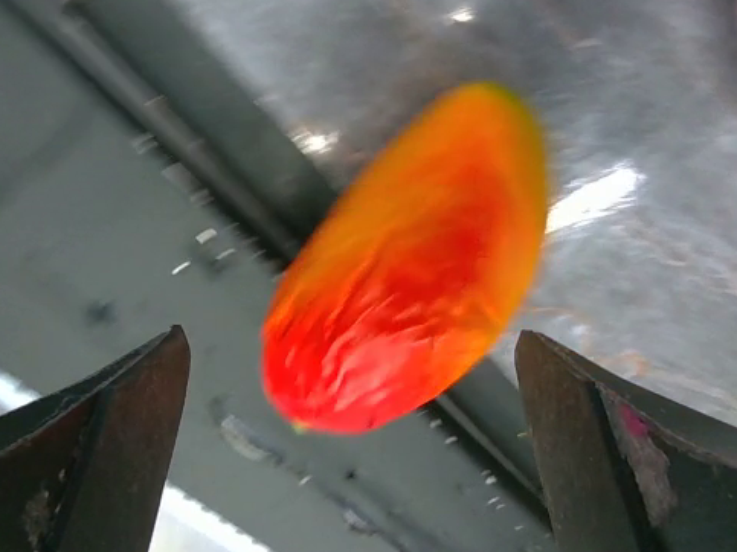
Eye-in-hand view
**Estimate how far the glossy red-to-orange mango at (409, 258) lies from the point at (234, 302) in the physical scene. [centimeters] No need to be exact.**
It's about 8 cm.

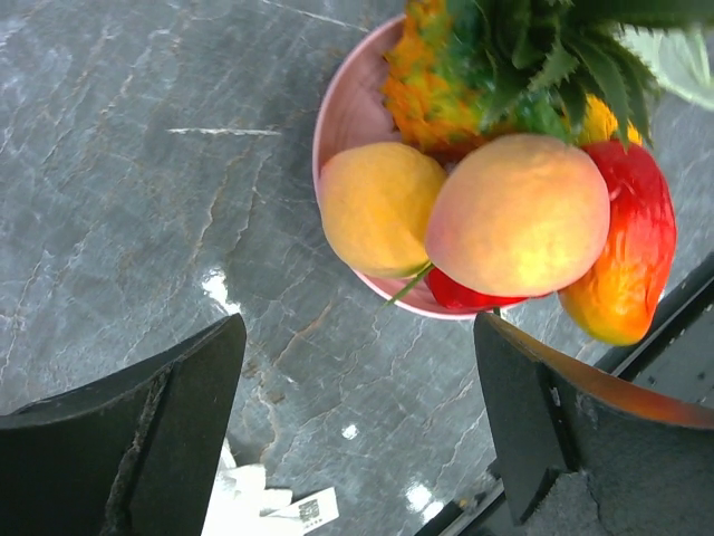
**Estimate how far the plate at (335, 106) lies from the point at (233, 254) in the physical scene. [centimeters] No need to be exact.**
It's about 11 cm.

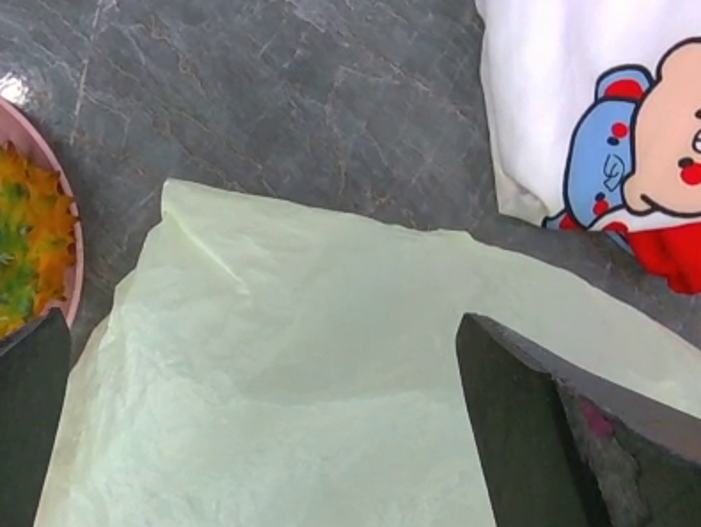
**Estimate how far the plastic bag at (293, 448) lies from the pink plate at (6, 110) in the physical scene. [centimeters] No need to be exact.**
It's about 22 cm.

